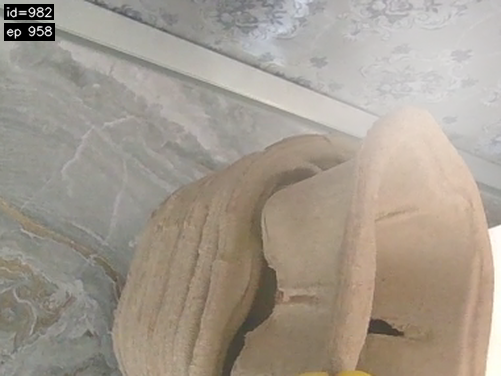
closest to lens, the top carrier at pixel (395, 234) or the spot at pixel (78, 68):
The top carrier at pixel (395, 234)
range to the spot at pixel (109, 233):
10.6 in
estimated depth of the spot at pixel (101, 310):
10.3 in
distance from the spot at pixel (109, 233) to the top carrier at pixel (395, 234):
6.4 in
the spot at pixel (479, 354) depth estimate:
5.8 in
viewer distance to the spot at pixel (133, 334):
7.4 in
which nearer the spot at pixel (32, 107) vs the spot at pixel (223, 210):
The spot at pixel (223, 210)
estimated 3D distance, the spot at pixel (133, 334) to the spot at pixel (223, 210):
2.6 in
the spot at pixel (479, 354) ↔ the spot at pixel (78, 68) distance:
9.2 in
